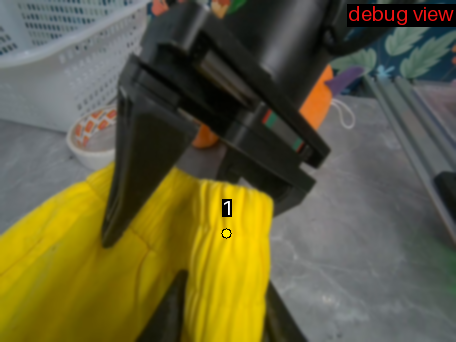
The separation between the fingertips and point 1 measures 38 millimeters.
